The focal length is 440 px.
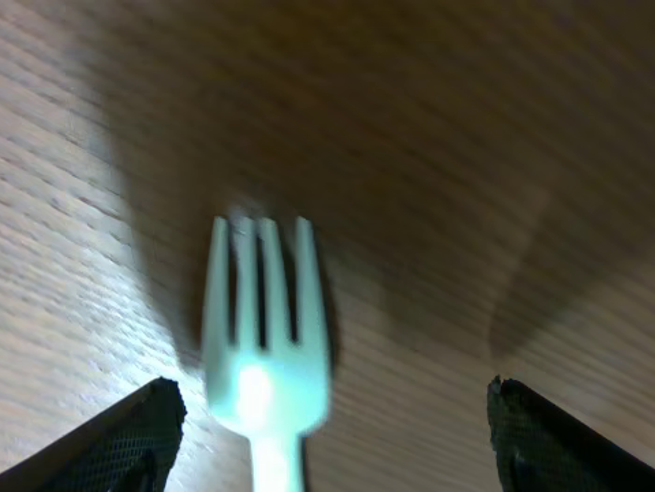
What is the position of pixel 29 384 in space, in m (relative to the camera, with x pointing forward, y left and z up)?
(0.106, 0.071, -0.033)

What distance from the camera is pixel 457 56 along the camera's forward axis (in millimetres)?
70

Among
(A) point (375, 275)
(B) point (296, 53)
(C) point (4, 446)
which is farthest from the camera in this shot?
(C) point (4, 446)

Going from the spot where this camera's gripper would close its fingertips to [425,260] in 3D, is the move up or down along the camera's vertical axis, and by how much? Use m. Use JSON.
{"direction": "up", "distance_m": 0.031}

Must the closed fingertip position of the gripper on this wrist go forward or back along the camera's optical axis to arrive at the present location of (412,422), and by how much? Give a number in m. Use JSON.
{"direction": "forward", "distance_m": 0.019}

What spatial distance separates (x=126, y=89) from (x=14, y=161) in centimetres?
2.6

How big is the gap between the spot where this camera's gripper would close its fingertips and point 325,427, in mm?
23

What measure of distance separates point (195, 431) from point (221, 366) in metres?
0.039

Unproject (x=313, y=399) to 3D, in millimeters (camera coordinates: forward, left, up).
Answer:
(94, 3, -32)

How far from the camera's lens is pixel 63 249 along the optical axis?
3.42 inches

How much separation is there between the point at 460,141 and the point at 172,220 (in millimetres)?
55

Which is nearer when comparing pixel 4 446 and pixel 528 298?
pixel 528 298

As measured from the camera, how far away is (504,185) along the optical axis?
0.081 meters

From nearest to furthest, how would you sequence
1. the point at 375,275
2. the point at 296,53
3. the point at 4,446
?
the point at 296,53, the point at 375,275, the point at 4,446

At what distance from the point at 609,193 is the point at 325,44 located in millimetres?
59

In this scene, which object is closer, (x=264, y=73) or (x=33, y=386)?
(x=264, y=73)

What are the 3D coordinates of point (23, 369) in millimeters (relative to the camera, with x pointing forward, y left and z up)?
(103, 71, -29)

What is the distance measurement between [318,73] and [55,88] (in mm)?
43

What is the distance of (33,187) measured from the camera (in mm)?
81

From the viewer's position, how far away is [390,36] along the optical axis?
6.8 cm

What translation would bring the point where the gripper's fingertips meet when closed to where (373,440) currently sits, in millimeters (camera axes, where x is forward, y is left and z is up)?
(23, -12, -18)

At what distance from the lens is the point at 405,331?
0.099m

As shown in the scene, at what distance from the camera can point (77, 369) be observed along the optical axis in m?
0.103

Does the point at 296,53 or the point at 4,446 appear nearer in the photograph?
the point at 296,53

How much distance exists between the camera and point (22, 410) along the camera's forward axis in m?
0.110

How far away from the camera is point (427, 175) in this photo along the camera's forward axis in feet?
0.262

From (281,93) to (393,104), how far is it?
19 mm
